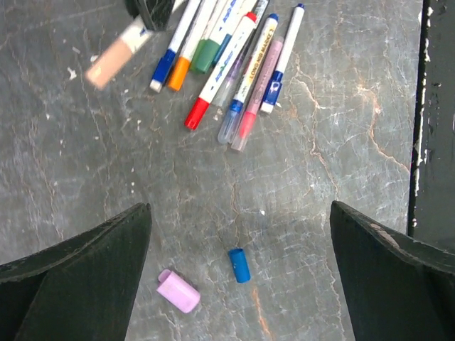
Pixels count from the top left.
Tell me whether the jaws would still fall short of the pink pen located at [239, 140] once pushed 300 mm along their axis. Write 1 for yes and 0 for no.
0
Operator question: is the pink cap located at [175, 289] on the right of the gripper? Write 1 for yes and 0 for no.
0
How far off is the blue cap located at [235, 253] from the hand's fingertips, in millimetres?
166 mm
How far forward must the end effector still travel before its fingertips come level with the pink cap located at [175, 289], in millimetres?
19 mm
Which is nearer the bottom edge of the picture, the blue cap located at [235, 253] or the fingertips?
the blue cap located at [235, 253]
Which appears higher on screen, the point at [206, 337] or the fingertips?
the fingertips
